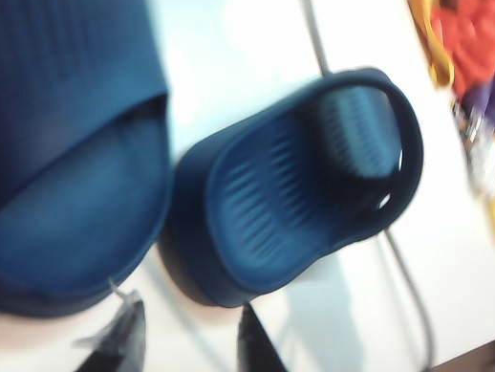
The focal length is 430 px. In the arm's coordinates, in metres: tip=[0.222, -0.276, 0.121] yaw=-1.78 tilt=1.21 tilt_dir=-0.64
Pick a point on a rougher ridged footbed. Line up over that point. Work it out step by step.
Rougher ridged footbed: at (269, 200)
Going straight down, the gripper lands at: (3, 339)
Gap right in the image ~ 0.121 m
Gap up in the image ~ 0.082 m
Image right, in the arm's axes = (cos(yaw), sin(yaw)) = (cos(-1.78), sin(-1.78)) = (-0.208, -0.978)
Image up, in the arm's axes = (-sin(yaw), cos(yaw)) = (0.978, -0.208)
Move = gap right * image right + gap up * image up = 0.121 * (-0.208, -0.978) + 0.082 * (0.978, -0.208) = (0.055, -0.135) m
New position = tip + move = (0.222, -0.276) + (0.055, -0.135) = (0.277, -0.411) m
Distance to move = sqrt(0.055**2 + (-0.135)**2) = 0.146 m
Lined up already (within 0.02 m)? 0.146 >= 0.02, so no
